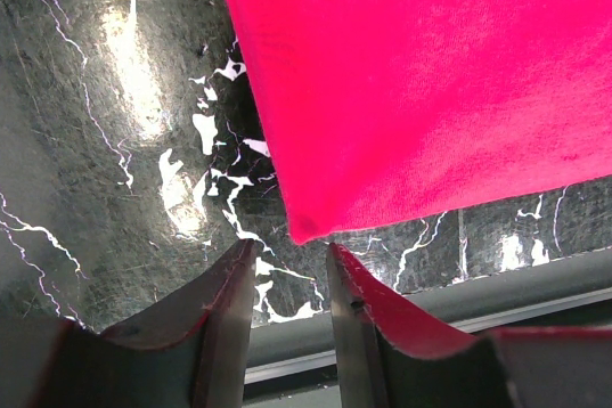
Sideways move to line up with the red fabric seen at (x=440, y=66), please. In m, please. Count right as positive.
+0.045
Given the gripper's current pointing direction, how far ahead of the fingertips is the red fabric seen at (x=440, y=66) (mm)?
36
